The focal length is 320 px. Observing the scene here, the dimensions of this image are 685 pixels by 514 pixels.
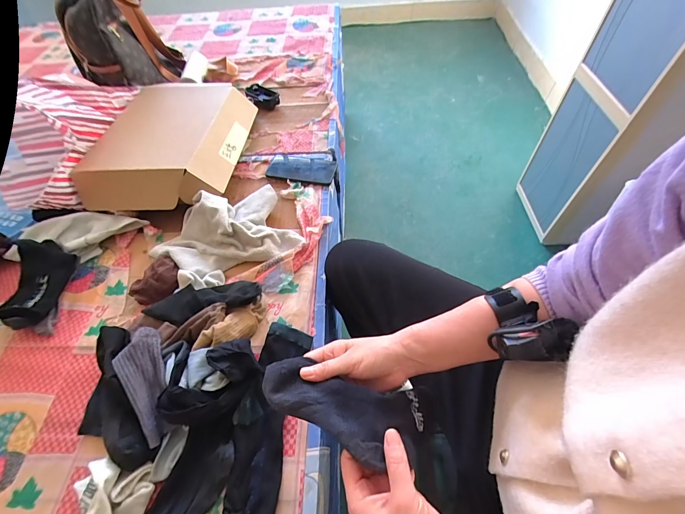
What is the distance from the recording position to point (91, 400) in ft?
1.609

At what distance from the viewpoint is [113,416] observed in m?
0.449

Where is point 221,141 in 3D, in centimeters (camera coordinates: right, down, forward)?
(-28.2, -26.9, 74.6)

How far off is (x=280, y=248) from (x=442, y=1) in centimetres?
157.2

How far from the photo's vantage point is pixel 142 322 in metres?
0.537

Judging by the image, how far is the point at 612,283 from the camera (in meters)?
0.280

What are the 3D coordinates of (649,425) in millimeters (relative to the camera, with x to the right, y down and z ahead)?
(171, 94, 179)

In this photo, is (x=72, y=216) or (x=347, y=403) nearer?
(x=347, y=403)

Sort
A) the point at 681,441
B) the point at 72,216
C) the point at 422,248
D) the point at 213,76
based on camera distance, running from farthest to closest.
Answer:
the point at 422,248 → the point at 213,76 → the point at 72,216 → the point at 681,441

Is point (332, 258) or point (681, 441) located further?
point (332, 258)

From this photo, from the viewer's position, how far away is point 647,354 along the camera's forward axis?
0.221m

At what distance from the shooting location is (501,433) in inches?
14.25

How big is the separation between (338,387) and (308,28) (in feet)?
3.988

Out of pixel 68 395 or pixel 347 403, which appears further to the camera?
pixel 68 395

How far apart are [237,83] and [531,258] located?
1.210 metres

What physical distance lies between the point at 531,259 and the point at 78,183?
1.405m

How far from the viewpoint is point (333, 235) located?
790 millimetres

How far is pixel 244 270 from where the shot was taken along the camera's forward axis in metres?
0.633

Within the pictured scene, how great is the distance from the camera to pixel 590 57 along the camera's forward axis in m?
0.917

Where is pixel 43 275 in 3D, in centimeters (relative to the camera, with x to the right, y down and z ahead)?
(-55.4, 3.5, 59.5)

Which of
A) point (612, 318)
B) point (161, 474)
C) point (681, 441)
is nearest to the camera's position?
point (681, 441)

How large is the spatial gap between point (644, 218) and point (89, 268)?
0.859 meters

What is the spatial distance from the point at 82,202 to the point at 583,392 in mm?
878
